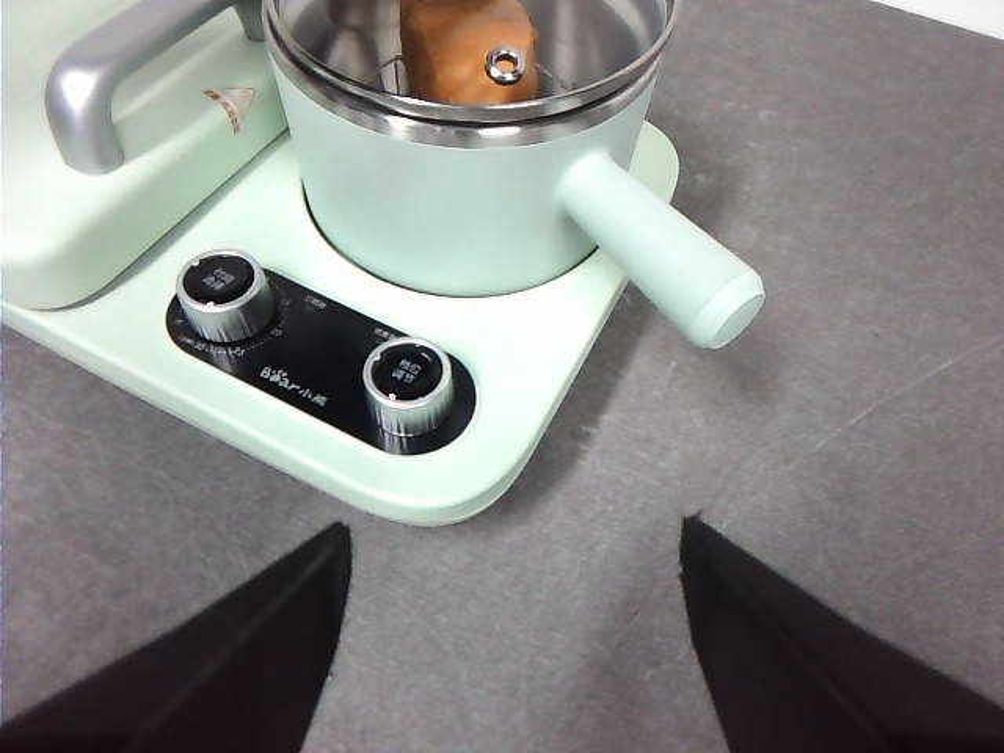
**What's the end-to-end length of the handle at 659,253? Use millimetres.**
My estimate is 86 mm.

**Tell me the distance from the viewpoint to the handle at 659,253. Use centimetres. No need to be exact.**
Somewhere near 25 cm.

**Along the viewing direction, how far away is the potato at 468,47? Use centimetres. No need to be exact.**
It's about 28 cm away.

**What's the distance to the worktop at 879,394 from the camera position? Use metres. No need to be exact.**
Its depth is about 0.36 m.

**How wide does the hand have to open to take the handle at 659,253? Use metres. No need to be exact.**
roughly 0.03 m

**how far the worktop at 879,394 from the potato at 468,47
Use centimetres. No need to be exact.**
Around 26 cm.

